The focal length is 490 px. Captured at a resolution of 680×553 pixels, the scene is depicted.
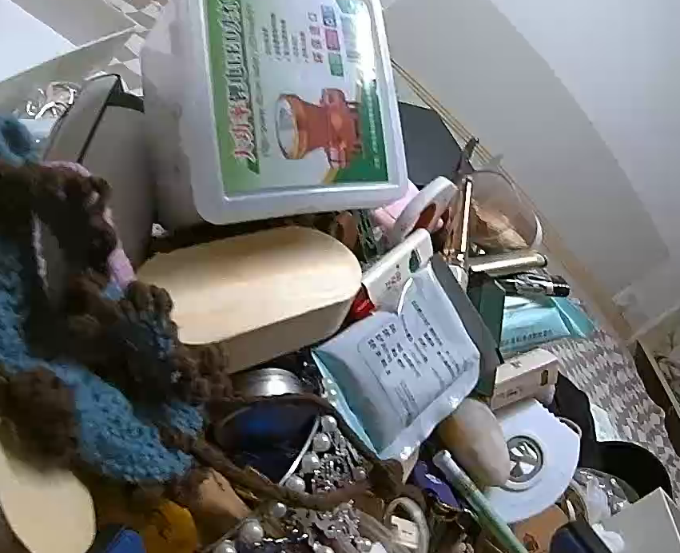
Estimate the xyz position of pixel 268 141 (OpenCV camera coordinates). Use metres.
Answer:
(-0.024, -0.046, 0.161)

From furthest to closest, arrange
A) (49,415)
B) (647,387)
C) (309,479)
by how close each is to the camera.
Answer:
(647,387), (309,479), (49,415)

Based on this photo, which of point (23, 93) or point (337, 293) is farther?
point (23, 93)

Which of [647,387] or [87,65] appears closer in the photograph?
[87,65]

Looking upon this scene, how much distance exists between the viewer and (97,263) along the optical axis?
0.091 metres

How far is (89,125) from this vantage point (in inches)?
7.26

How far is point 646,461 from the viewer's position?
46.9cm

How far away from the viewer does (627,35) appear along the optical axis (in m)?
1.055

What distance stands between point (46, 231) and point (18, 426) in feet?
0.128

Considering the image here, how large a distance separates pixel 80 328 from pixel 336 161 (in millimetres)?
114

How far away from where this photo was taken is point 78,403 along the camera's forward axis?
8.7 cm

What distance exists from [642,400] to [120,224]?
147.6 cm

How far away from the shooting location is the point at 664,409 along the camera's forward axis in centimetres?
134.5

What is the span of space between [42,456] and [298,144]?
126 millimetres

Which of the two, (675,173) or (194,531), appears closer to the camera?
(194,531)

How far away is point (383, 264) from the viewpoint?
9.69 inches

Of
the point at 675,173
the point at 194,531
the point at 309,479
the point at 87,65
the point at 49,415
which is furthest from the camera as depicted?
the point at 675,173

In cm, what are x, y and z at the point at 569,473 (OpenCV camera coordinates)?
(14.2, 11.4, 26.0)

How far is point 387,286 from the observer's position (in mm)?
245

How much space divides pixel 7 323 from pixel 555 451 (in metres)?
0.290

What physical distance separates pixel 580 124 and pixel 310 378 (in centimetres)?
131.9

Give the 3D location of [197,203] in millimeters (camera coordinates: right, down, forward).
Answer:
(-44, -24, 149)

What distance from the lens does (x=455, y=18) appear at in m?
1.094
